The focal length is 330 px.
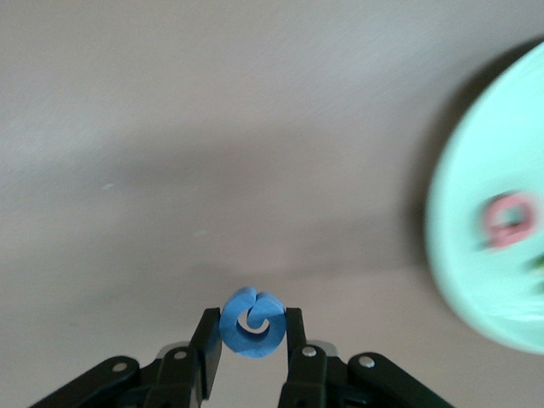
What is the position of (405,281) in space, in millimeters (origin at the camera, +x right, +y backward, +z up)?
(88, -219, -51)

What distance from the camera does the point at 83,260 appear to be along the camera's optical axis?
0.216m

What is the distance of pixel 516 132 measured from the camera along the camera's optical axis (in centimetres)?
18.9

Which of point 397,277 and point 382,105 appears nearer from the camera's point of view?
point 382,105

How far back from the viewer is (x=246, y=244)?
213 millimetres

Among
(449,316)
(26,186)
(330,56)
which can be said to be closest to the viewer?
(330,56)

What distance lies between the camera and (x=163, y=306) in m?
0.225

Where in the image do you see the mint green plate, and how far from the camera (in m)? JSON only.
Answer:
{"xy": [476, 255], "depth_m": 0.207}

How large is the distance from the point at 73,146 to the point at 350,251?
0.183 m

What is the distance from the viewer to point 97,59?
183 millimetres

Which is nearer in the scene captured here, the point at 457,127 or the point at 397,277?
the point at 457,127

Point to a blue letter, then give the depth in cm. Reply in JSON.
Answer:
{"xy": [252, 324], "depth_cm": 14.7}

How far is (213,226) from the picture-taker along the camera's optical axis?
20.9 cm

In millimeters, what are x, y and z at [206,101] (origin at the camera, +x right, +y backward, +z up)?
(-39, -189, 60)

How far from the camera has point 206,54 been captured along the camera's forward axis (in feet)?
0.598

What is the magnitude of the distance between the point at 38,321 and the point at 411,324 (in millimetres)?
262

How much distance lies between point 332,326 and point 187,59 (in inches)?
7.65

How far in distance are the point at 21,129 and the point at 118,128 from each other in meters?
0.058

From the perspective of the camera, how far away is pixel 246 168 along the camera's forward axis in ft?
0.654
